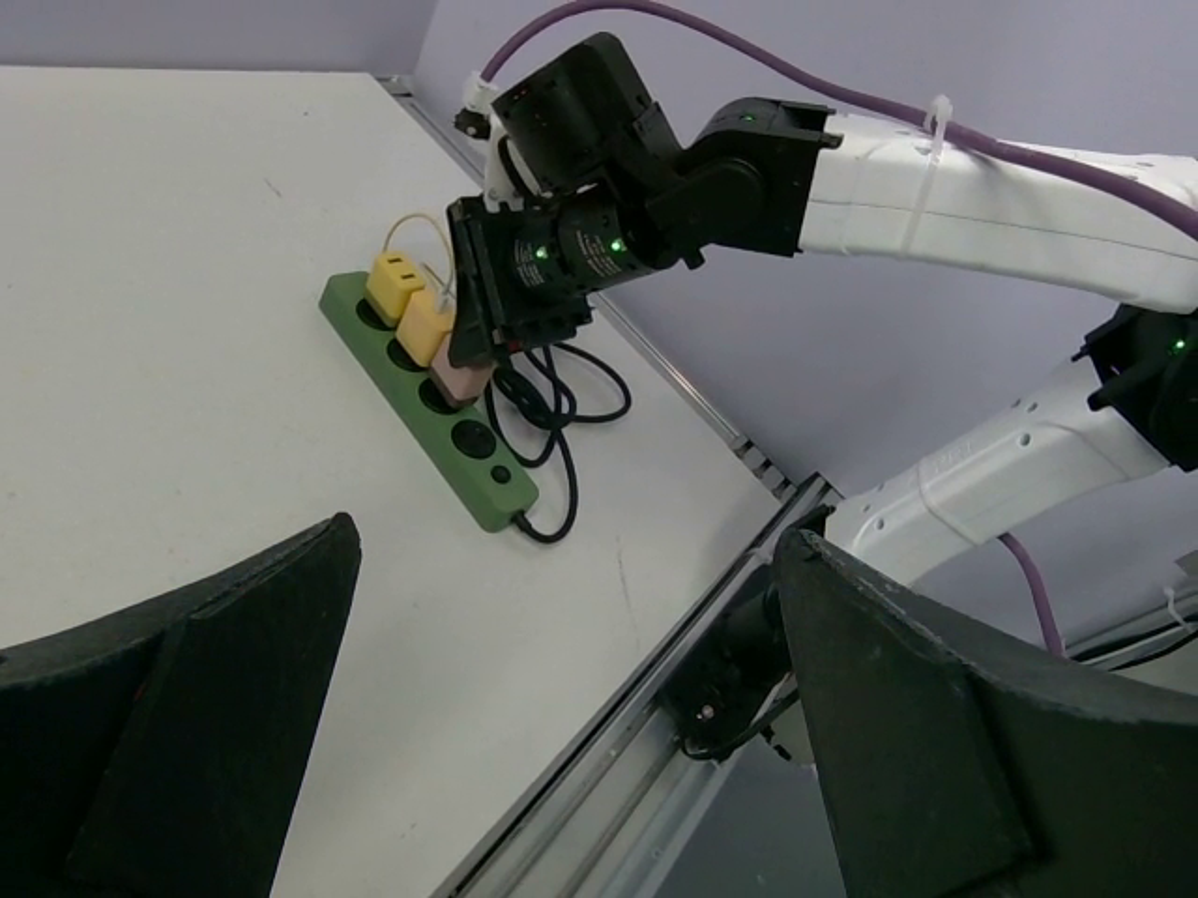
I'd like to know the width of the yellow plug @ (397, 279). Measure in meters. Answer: 0.05 meters
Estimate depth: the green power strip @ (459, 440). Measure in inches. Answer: 22 inches
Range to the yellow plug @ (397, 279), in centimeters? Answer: 56 centimeters
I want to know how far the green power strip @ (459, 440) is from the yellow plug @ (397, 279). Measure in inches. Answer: 5 inches
